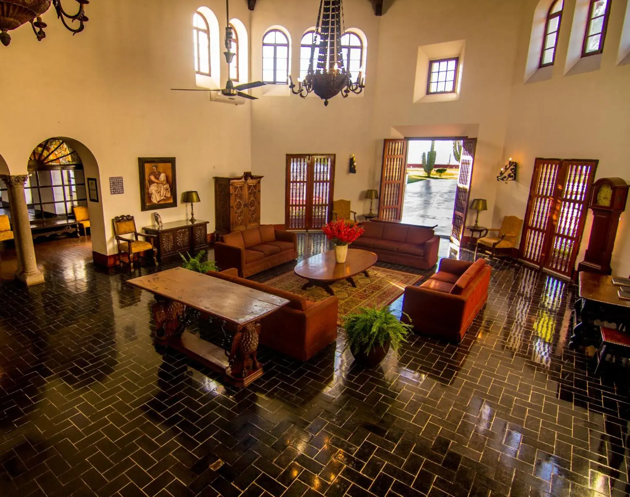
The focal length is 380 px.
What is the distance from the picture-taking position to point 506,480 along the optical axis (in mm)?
3533

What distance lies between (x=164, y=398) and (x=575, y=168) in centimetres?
976

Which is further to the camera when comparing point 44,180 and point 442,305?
point 44,180

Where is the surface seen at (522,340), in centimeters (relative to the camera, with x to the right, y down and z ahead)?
(339, 150, 621)

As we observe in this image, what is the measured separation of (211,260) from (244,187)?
123 inches

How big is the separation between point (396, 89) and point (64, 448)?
40.2ft

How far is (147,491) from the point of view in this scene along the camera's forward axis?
130 inches

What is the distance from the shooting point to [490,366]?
543cm

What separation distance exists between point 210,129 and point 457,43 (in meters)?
7.78

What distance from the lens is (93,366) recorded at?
5.12 metres

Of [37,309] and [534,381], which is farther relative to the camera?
[37,309]

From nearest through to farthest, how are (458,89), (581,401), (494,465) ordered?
(494,465)
(581,401)
(458,89)

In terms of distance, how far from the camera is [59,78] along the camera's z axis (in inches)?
297

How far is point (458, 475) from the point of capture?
3.56 m

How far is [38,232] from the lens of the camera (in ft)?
36.6

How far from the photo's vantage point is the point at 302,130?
1259 centimetres

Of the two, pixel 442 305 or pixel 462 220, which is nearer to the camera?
pixel 442 305

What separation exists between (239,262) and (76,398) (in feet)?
14.1

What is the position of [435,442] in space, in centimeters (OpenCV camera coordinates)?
(126, 202, 396)

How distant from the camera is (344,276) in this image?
7449mm

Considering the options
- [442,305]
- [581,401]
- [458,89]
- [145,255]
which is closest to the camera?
[581,401]

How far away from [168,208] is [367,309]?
7.14 m

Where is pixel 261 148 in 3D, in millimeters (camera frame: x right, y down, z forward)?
(-1756, -3314, 12586)
